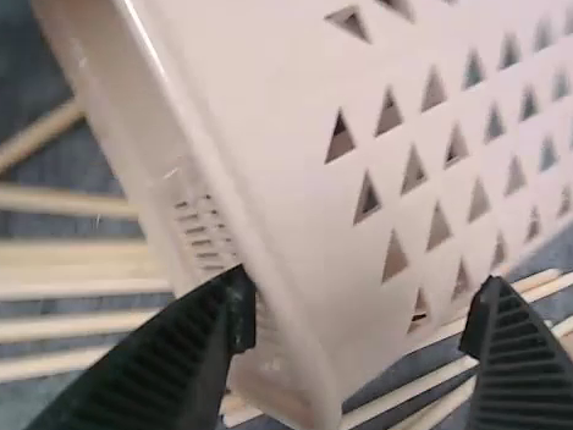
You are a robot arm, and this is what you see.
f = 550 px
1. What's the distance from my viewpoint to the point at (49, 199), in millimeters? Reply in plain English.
The point at (49, 199) is at a depth of 180 mm.
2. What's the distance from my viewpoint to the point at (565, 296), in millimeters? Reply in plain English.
The point at (565, 296) is at a depth of 267 mm.
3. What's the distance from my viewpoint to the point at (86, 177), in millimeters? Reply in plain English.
The point at (86, 177) is at a depth of 184 mm.
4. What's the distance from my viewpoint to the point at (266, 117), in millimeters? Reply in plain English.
The point at (266, 117) is at a depth of 121 mm.
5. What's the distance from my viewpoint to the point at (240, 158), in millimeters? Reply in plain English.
The point at (240, 158) is at a depth of 116 mm.
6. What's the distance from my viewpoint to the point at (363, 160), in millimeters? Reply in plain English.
The point at (363, 160) is at a depth of 137 mm.
